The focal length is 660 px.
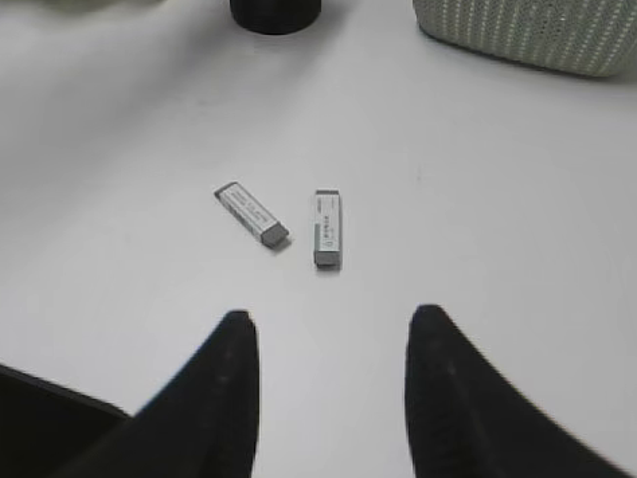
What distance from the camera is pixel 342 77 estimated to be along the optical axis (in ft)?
1.57

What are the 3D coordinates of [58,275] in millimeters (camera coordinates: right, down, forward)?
(-147, 21, 382)

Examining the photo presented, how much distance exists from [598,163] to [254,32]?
27.0 centimetres

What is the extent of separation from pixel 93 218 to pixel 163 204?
0.136 feet

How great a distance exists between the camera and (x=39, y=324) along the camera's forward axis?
14.32 inches

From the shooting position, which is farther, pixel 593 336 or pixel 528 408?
pixel 593 336

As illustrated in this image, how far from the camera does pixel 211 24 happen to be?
0.52 metres

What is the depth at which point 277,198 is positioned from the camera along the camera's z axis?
41.4 centimetres

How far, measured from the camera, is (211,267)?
0.38 meters

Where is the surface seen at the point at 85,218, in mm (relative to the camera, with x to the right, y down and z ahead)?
(-141, -13, 406)

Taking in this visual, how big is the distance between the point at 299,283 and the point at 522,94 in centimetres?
22.2

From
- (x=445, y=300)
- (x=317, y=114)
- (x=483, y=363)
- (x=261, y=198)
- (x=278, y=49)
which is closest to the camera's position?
(x=483, y=363)

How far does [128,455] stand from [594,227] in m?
0.37

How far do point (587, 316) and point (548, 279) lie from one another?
29 millimetres

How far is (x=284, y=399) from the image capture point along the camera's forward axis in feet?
1.10

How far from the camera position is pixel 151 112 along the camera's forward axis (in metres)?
0.46

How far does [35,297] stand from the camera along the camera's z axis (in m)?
0.37

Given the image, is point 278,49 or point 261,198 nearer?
point 261,198

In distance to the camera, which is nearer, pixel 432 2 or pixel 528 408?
pixel 528 408

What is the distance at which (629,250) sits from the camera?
0.39 m

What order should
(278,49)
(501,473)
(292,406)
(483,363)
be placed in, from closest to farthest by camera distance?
(501,473), (483,363), (292,406), (278,49)

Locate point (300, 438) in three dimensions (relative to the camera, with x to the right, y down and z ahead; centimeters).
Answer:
(-0.9, 9.7, 32.3)

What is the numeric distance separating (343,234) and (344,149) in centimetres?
7.0
